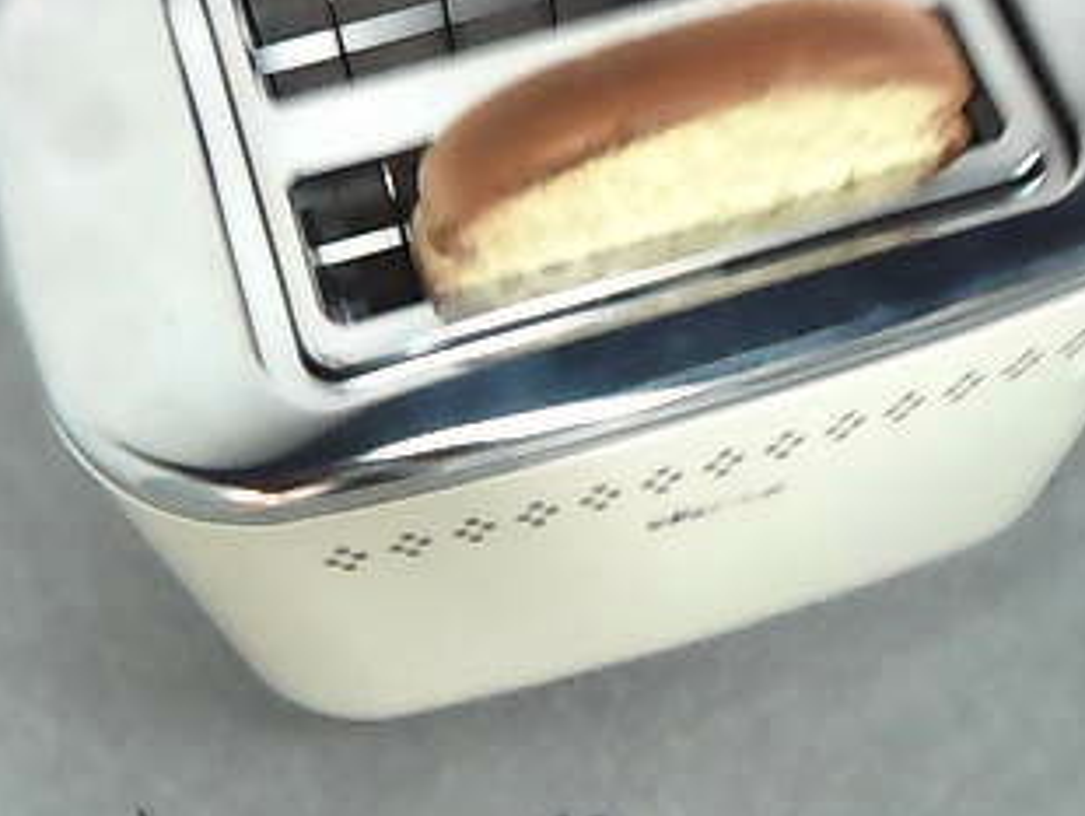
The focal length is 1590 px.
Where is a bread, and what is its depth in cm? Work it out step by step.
Location: (750, 120)
Endpoints: (418, 212), (964, 61)
Apparent size = sqrt((964 - 418)^2 + (212 - 61)^2) = 566 px
True size ≈ 10.4 cm
Depth = focal length * true size / apparent size = 1590 * 10.4 / 566 = 29.2 cm
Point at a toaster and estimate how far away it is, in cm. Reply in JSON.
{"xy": [418, 506], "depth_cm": 30.6}
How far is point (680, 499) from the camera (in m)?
0.335
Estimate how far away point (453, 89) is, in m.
0.320
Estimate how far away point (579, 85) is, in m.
0.279
